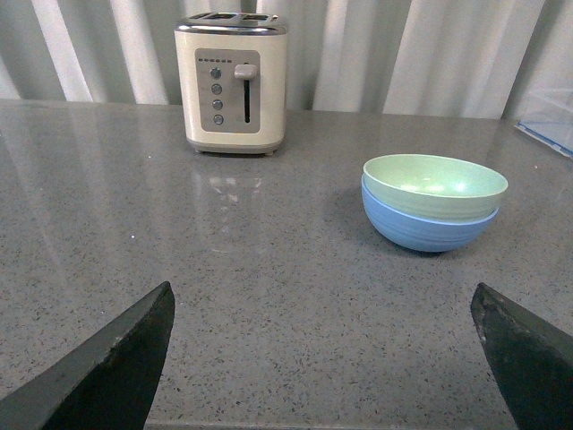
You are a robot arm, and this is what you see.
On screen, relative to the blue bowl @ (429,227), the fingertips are lower.
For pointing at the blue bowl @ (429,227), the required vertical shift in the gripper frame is down.
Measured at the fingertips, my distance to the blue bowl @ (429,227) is 240 millimetres.
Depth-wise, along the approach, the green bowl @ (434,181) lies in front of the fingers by 298 millimetres.
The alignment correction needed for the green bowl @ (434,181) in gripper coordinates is 162 millimetres to the right and 96 millimetres down.
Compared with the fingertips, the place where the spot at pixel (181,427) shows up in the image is lower.
